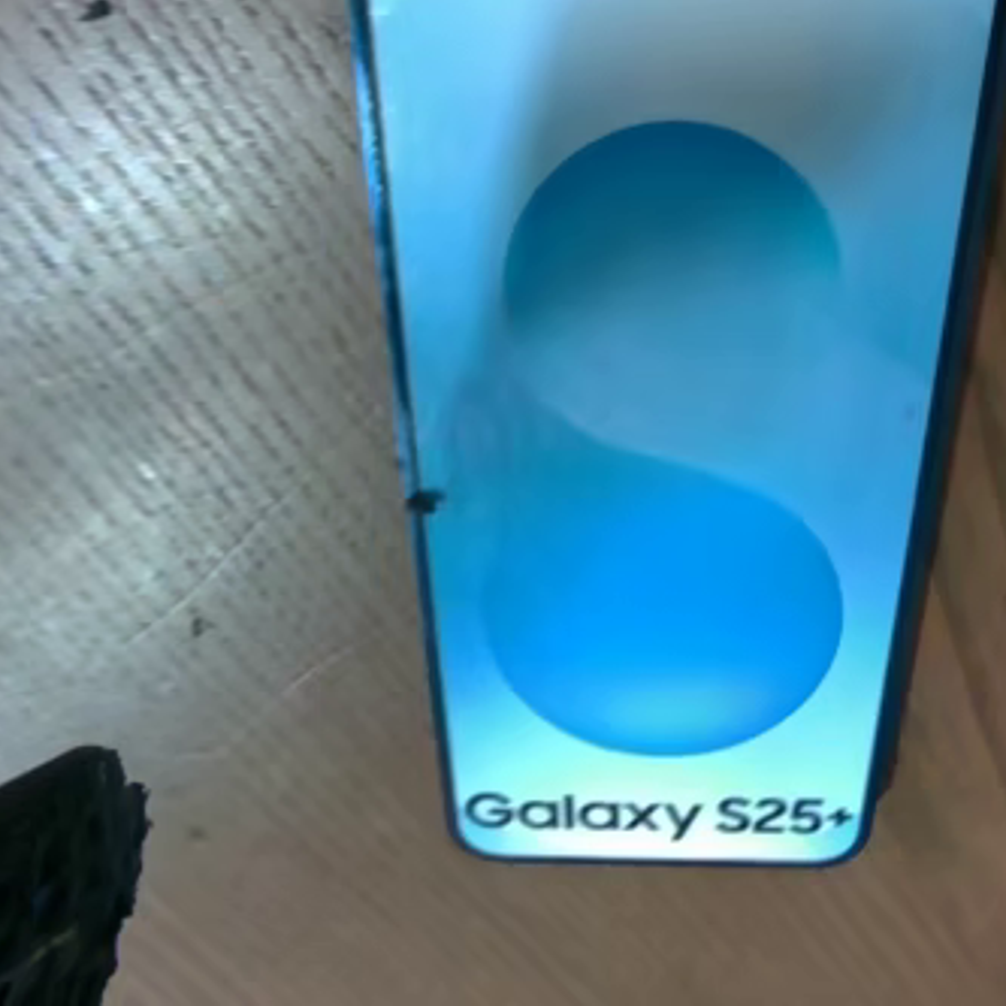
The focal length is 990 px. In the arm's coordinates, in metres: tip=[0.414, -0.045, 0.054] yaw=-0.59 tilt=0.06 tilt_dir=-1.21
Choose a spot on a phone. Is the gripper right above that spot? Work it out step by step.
Phone: pixel (687, 98)
Spot straight below the gripper: (593, 511)
Error right in the image ≈ 0.012 m
Error up in the image ≈ 0.058 m
Image right, in the arm's axes = (cos(yaw), sin(yaw)) = (cos(-0.59), sin(-0.59)) = (0.831, -0.556)
Image up, in the arm's axes = (-sin(yaw), cos(yaw)) = (0.556, 0.831)
Move = error right × image right + error up × image up = 0.012 × (0.831, -0.556) + 0.058 × (0.556, 0.831) = (0.042, 0.042) m
Target = tip + move = (0.414, -0.045) + (0.042, 0.042) = (0.456, -0.003) m
Distance to move = √(0.042² + 0.042²) = 0.059 m
Lined up (within 0.02 m)? 0.059 ≥ 0.02, so no
